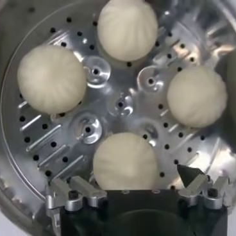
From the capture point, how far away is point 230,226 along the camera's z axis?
0.410 m

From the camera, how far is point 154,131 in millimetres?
267

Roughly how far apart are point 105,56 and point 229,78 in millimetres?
153

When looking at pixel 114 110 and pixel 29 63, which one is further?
pixel 114 110

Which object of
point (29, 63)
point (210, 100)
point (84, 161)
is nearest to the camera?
point (29, 63)

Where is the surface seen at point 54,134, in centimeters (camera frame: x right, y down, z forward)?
(-7.6, 2.0, 25.4)

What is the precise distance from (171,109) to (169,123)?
2.0 centimetres

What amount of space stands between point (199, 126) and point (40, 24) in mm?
230

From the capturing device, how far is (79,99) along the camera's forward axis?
23.4 cm

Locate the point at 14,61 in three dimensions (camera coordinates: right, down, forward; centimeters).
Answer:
(-12.1, -6.6, 25.3)

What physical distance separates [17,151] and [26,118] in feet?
0.127

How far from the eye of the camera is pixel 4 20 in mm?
209

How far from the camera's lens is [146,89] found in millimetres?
271

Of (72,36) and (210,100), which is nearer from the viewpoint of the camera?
(210,100)

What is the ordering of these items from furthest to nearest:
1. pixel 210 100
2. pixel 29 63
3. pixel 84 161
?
pixel 84 161, pixel 210 100, pixel 29 63

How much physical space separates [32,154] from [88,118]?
77 mm

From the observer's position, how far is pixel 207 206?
0.147 m

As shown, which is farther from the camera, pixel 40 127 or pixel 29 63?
pixel 40 127

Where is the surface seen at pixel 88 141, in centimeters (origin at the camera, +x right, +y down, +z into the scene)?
(-3.6, 2.8, 25.7)

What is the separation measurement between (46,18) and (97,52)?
0.073 meters

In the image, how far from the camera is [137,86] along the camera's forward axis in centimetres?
27.0

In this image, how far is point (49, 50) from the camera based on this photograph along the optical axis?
0.218 metres

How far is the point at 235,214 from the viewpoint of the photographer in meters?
0.413
